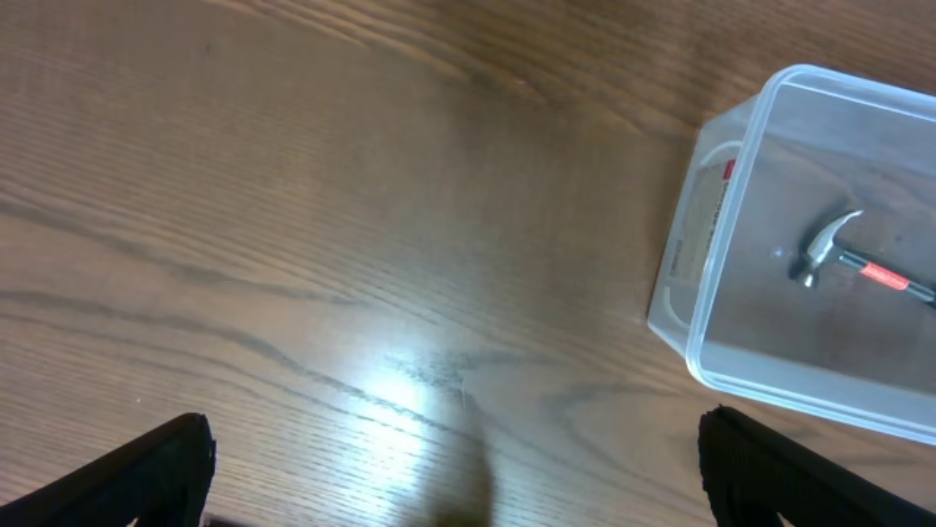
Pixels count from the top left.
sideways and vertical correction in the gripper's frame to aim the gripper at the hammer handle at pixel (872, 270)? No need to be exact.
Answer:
306 millimeters right; 89 millimeters down
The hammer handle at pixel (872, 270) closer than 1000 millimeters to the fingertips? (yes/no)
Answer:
yes
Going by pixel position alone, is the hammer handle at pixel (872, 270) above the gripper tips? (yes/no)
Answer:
yes
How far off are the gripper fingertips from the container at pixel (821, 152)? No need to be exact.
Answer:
387 millimeters
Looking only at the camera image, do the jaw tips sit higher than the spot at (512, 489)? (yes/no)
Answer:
yes
